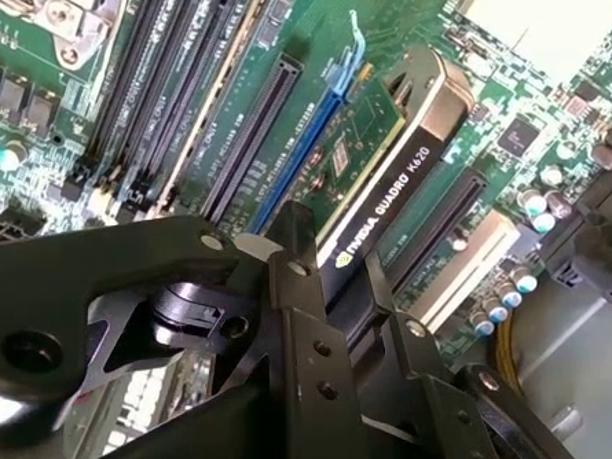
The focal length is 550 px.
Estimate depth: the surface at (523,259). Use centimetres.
22.7 centimetres
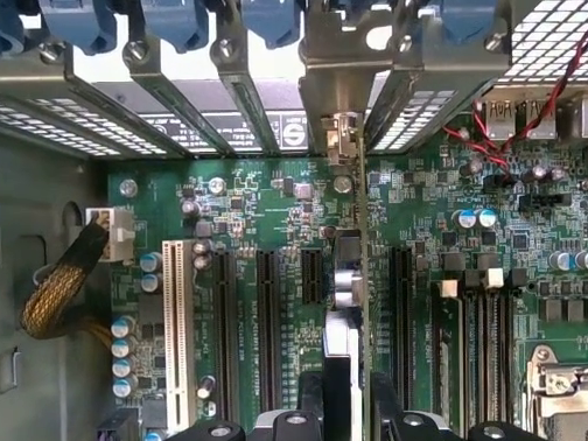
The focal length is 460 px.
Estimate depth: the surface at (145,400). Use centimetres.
20.9 centimetres
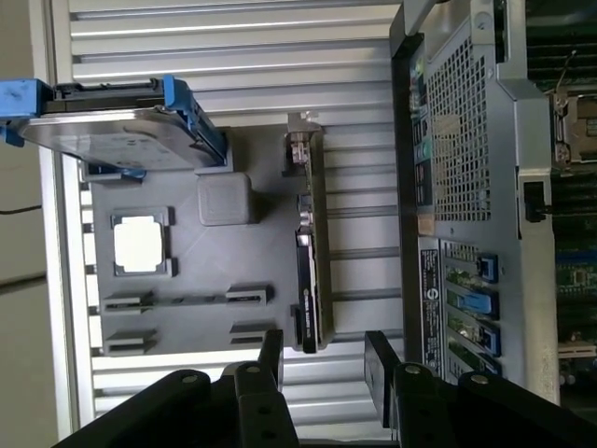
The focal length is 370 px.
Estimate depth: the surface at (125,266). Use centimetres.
32.6 centimetres
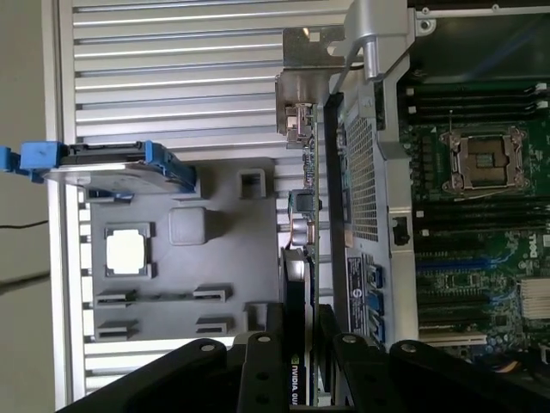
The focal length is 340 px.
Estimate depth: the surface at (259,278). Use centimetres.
39.8 centimetres
